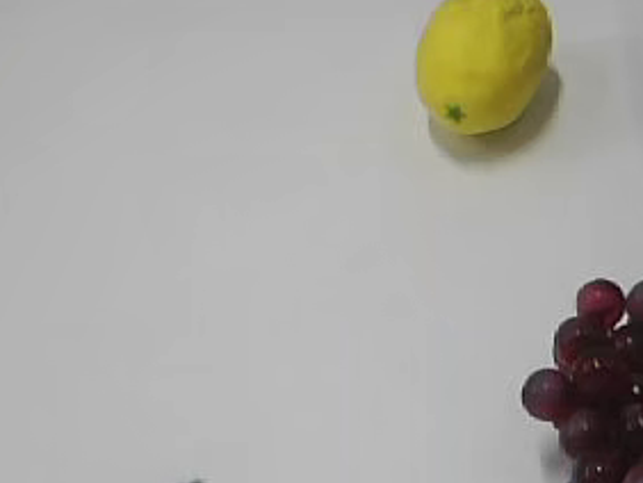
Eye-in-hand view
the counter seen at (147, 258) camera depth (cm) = 51
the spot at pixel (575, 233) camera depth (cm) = 47
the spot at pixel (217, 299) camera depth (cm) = 49
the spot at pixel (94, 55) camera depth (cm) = 63
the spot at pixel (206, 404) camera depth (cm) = 45
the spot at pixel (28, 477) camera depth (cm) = 44
